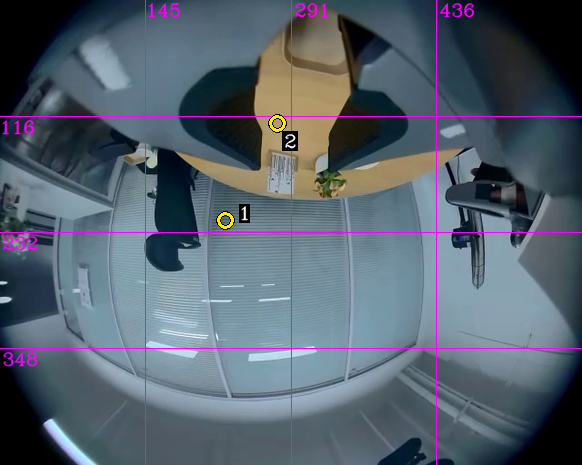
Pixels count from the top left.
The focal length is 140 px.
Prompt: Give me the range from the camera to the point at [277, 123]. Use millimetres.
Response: Approximately 285 millimetres.

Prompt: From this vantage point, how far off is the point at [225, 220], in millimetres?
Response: That's 890 millimetres.

